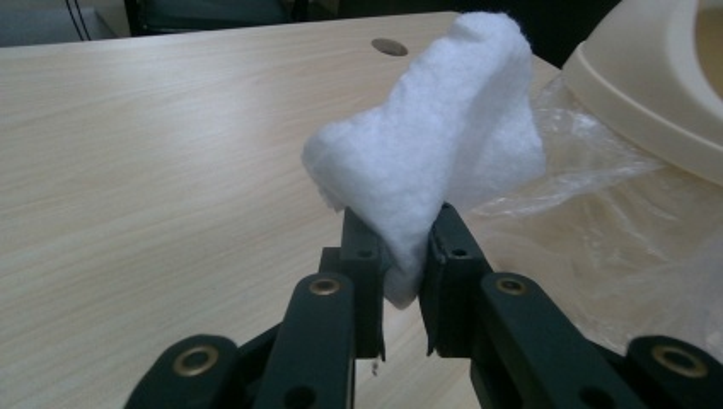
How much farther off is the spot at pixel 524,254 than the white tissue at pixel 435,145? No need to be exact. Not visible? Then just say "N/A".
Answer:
The gap is 140 mm.
